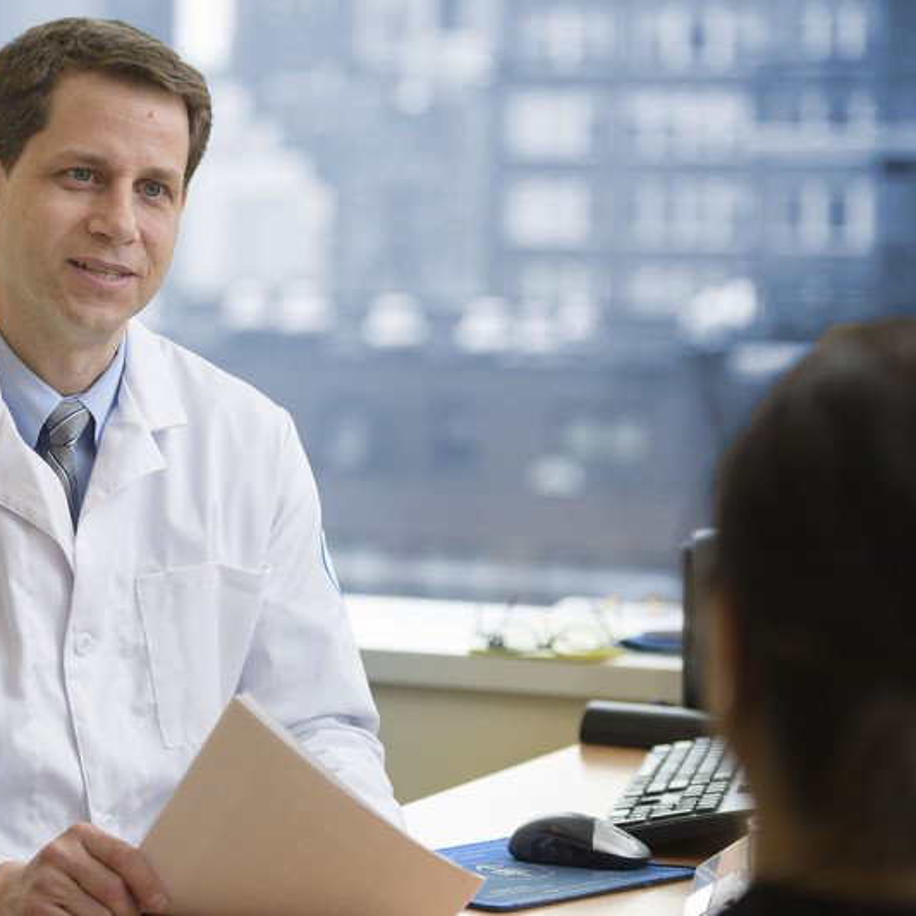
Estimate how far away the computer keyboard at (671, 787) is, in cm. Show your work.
Edges: (609, 813), (750, 813)
True size ≈ 10.6 cm
Size in pixels = 750 − 609 = 141 px
Focal length ≈ 3200 px
Distance from the camera = focal length × true size / size in pixels = 3200 × 10.6 / 141 = 240.6 cm
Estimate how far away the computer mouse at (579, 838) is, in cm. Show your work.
Edges: (508, 839), (650, 849)
True size ≈ 10.3 cm
Size in pixels = √((650 − 508)² + (849 − 839)²) = 142 px
Distance from the camera = focal length × true size / size in pixels = 3200 × 10.3 / 142 = 232.1 cm
